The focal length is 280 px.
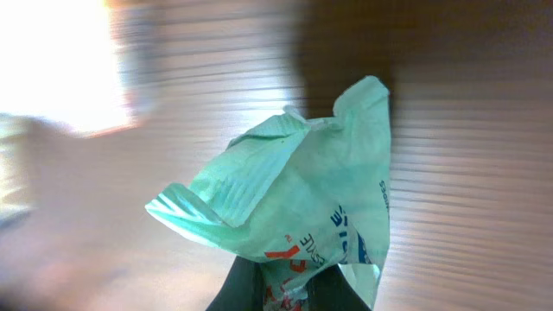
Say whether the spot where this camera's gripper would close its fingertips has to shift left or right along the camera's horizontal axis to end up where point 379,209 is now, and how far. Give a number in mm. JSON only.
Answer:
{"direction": "right", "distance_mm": 34}

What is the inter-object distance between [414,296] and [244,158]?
140mm

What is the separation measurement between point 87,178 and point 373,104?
0.613 ft

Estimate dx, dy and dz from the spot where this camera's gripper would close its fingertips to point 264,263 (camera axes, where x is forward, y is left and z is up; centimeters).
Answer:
(-2.6, 0.2, 0.8)

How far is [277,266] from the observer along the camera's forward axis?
7.0 cm

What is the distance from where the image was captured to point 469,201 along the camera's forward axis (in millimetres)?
113

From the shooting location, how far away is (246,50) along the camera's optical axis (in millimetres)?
107

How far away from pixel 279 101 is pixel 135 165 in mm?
102

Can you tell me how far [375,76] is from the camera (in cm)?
9.8

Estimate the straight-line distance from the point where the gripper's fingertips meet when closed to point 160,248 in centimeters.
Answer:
14.6

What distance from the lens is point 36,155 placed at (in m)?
0.190

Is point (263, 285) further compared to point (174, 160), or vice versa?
point (174, 160)

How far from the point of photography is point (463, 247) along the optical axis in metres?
0.126

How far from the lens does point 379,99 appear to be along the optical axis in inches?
3.75

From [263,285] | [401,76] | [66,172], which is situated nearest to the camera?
[263,285]

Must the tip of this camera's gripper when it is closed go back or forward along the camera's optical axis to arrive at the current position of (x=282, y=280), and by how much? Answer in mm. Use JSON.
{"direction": "back", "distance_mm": 30}

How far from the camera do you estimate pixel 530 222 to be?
11.0cm

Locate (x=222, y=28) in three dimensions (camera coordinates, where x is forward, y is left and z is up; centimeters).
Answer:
(10.5, 1.9, 4.7)

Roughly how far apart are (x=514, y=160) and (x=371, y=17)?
0.236 ft

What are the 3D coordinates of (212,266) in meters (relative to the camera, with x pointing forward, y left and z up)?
(0.200, 0.044, -0.080)

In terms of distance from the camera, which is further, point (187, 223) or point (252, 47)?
point (252, 47)

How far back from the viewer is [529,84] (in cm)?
8.6

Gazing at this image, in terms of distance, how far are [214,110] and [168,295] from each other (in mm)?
203

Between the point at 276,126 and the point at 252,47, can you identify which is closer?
the point at 276,126

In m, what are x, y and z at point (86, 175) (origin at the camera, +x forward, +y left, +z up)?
(0.185, 0.125, -0.014)

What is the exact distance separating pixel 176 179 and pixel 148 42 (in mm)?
74

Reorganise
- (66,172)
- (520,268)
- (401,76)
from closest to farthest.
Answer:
1. (401,76)
2. (520,268)
3. (66,172)
